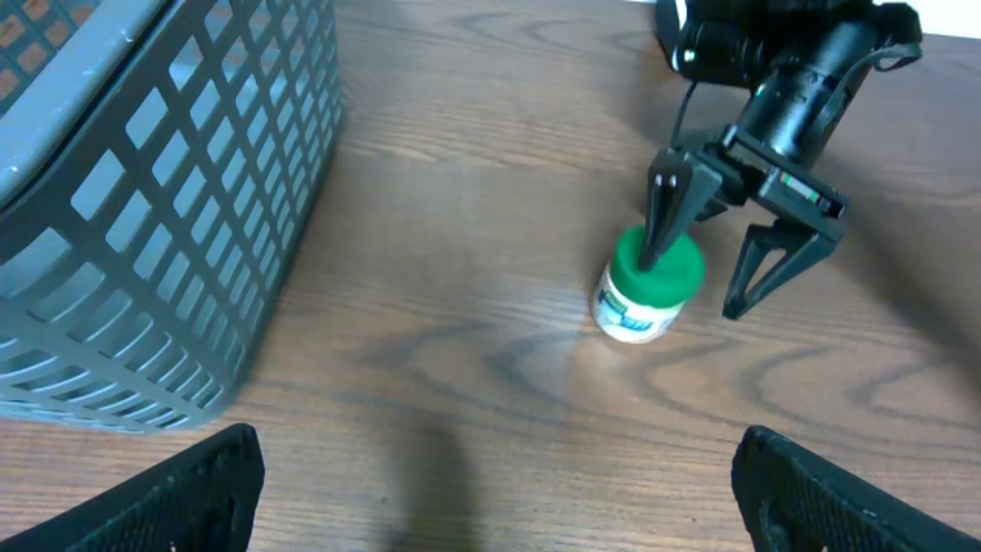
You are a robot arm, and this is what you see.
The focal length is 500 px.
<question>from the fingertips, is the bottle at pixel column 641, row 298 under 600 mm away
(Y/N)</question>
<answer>Y</answer>
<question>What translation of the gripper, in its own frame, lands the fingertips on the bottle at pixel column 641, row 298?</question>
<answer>right: 104 mm, down: 97 mm and forward: 239 mm</answer>
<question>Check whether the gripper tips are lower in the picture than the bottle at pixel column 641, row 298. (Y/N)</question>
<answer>Y</answer>
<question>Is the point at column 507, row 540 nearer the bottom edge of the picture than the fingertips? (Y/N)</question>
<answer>Y</answer>
